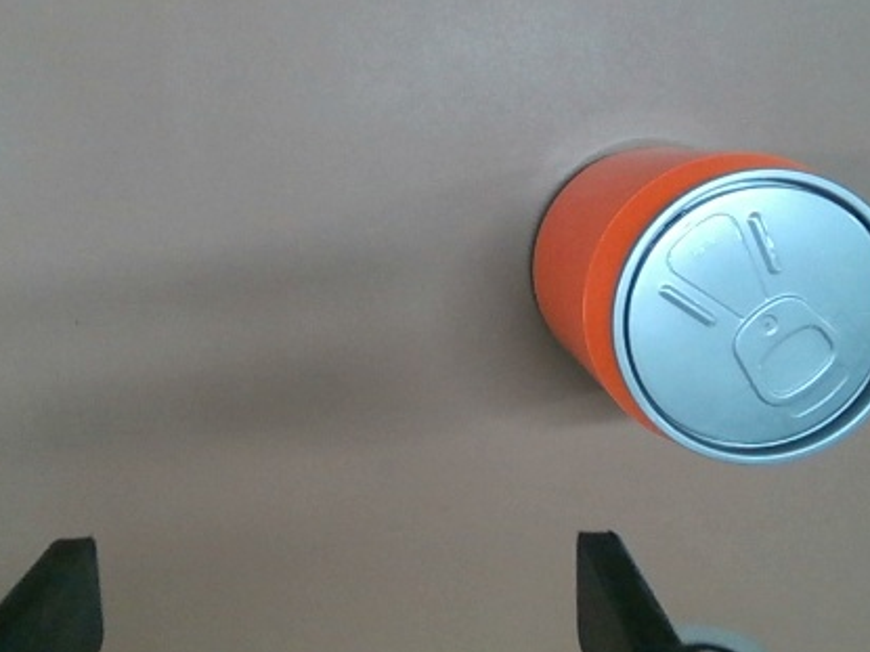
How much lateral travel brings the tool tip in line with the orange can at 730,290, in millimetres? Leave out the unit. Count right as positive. 195
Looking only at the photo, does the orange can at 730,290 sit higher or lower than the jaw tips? higher
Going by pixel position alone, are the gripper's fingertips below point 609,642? no
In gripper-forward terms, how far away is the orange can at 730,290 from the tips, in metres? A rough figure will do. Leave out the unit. 0.27
